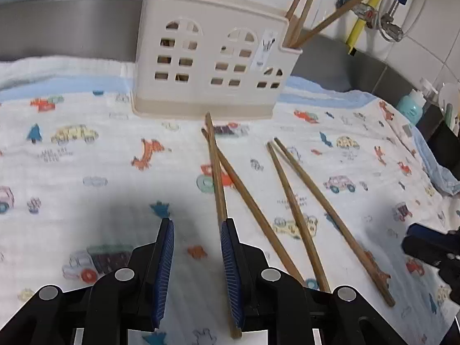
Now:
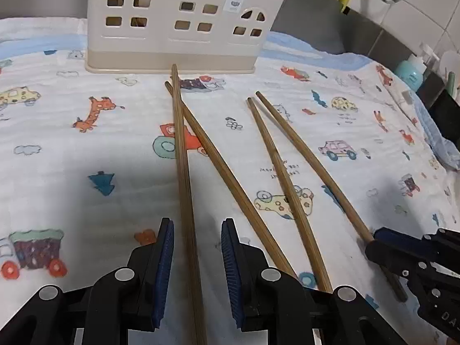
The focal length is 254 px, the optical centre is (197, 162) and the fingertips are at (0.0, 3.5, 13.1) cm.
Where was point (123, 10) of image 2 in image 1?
[169, 67]
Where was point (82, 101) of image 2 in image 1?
[135, 142]
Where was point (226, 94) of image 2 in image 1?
[250, 139]
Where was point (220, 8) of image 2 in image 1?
[247, 67]
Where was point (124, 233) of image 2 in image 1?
[179, 248]
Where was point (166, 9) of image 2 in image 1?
[205, 68]
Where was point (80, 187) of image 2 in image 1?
[143, 214]
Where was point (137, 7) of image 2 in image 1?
[181, 65]
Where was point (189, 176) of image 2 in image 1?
[226, 206]
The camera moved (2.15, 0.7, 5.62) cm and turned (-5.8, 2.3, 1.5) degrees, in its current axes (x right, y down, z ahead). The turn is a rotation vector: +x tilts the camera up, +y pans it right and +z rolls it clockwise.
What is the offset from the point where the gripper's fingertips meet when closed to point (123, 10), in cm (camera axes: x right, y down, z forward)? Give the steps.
In image 1: (169, 67)
Lens distortion: too large to triangulate
Estimated depth ≈ 17.9 cm
Right of the camera ≈ -6.2 cm
Down from the camera ≈ -12.8 cm
From the fingertips = (right, down, depth) - fingertips = (-6.2, -12.8, 17.9) - (0.0, 3.5, 13.1) = (-6.2, -16.3, 4.8) cm
Between the fingers? no
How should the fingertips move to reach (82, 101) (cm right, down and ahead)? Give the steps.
In image 1: (135, 142)
Lens distortion: too large to triangulate
Estimated depth ≈ 19.0 cm
Right of the camera ≈ -9.5 cm
Down from the camera ≈ -5.0 cm
From the fingertips = (right, down, depth) - fingertips = (-9.5, -5.0, 19.0) - (0.0, 3.5, 13.1) = (-9.5, -8.5, 5.9) cm
Between the fingers? no
